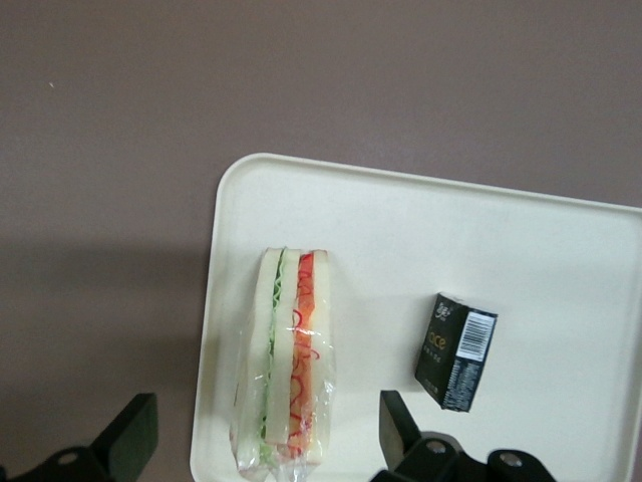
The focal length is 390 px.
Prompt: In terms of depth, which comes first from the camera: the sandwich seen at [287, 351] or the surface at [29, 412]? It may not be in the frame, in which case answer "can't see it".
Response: the sandwich seen at [287, 351]

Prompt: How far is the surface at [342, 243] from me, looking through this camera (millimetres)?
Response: about 304 millimeters

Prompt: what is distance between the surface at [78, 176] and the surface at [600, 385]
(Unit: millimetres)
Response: about 459 millimeters

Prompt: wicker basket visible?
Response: no

